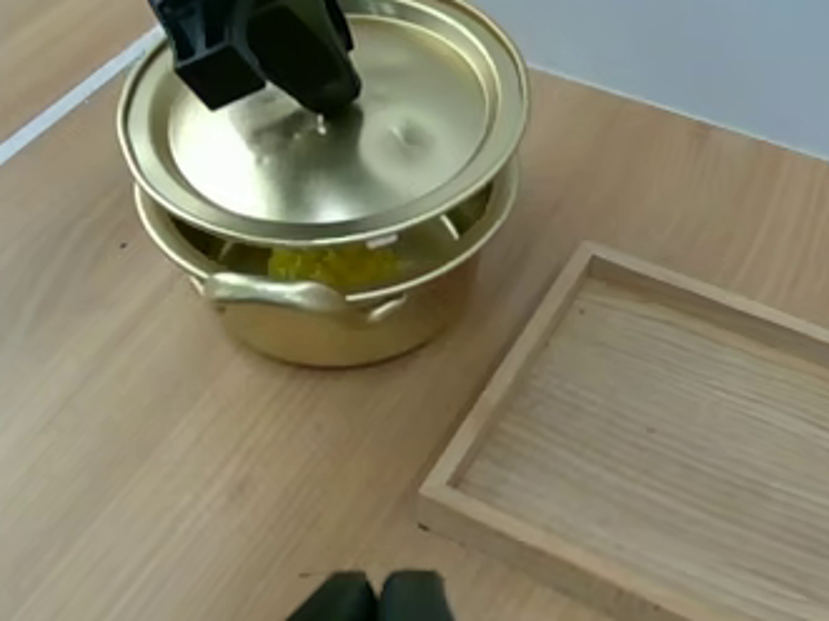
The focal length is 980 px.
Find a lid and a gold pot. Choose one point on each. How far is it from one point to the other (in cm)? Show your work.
Lid: at (266, 171), depth: about 38.5 cm
Gold pot: at (371, 334), depth: about 41.5 cm
Difference in the image plane: about 7.4 cm
Depth difference = 41.5 - 38.5 = 3.0 cm
Distance = sqrt(difference in the image plane^2 + depth difference^2) = sqrt(7.4^2 + 3.0^2) = 8.0 cm
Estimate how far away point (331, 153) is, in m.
0.391
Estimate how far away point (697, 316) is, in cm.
45.6
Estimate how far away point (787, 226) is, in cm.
51.2
